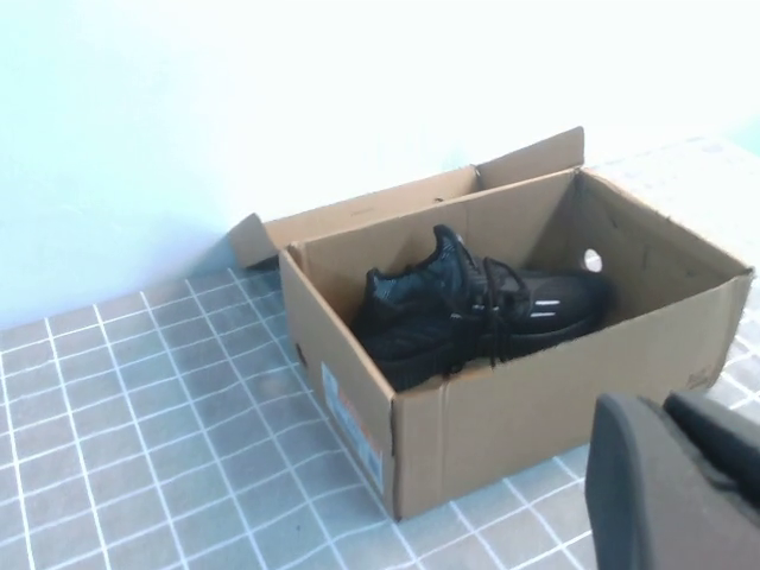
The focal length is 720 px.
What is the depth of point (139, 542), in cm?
53.0
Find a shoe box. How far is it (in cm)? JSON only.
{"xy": [439, 439], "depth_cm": 48.0}
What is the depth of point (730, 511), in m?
0.074
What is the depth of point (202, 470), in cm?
58.1
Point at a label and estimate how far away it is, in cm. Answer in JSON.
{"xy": [371, 454], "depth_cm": 52.6}
